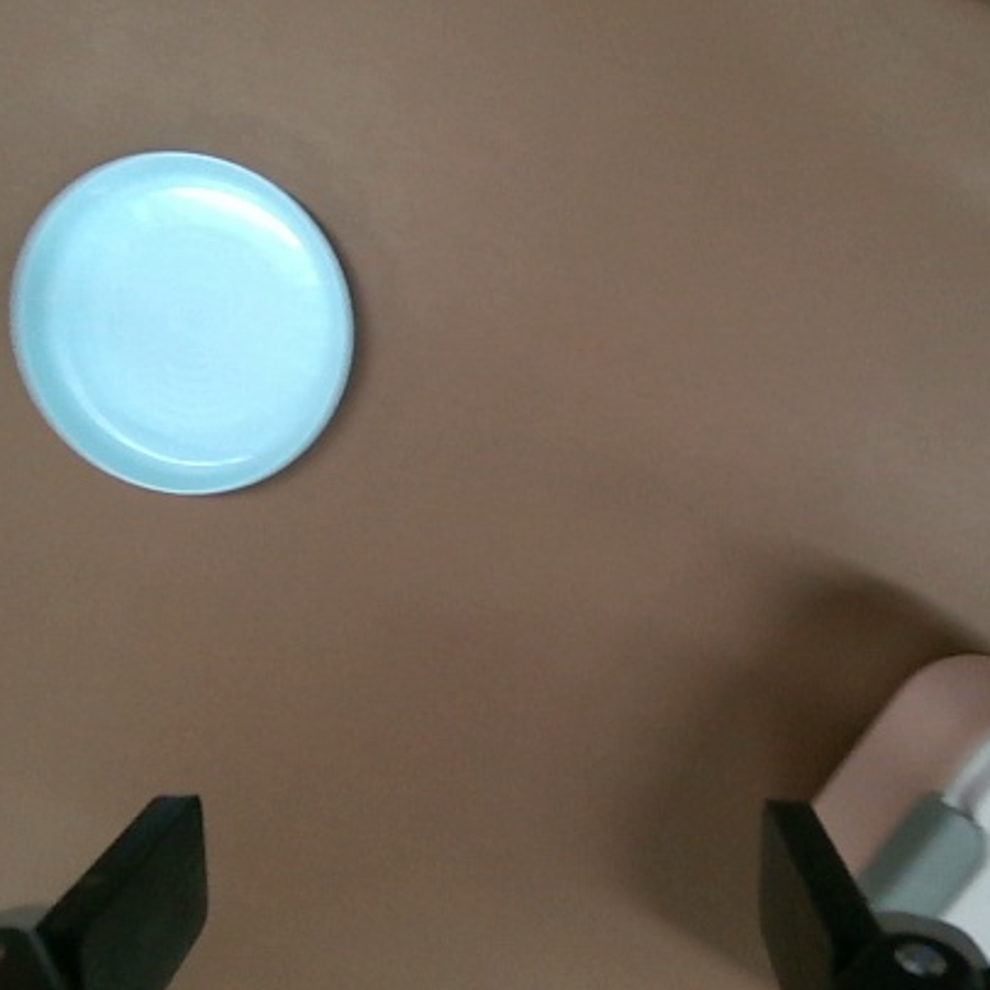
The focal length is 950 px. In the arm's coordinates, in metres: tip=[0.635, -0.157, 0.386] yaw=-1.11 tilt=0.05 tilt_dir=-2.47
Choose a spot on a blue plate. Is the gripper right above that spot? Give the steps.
Blue plate: at (184, 318)
Spot straight below the gripper: (517, 509)
Error right in the image ~ -0.185 m
Error up in the image ~ 0.113 m
Image right, in the arm's axes = (cos(yaw), sin(yaw)) = (cos(-1.11), sin(-1.11)) = (0.445, -0.896)
Image up, in the arm's axes = (-sin(yaw), cos(yaw)) = (0.896, 0.445)
Move = error right * image right + error up * image up = -0.185 * (0.445, -0.896) + 0.113 * (0.896, 0.445) = (0.019, 0.216) m
New position = tip + move = (0.635, -0.157) + (0.019, 0.216) = (0.654, 0.059) m
Length of the move = sqrt(0.019**2 + 0.216**2) = 0.217 m
Lined up (within 0.02 m)? 0.217 >= 0.02, so no
